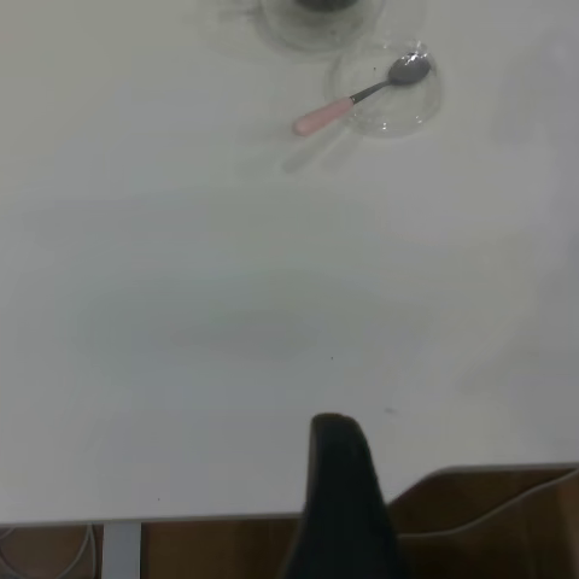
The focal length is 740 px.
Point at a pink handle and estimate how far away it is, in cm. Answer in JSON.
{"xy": [317, 120], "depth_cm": 56.4}
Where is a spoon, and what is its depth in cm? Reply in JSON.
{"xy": [410, 69], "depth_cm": 58.6}
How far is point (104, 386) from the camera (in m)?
0.482
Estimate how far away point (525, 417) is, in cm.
46.7
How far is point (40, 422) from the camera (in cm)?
47.3
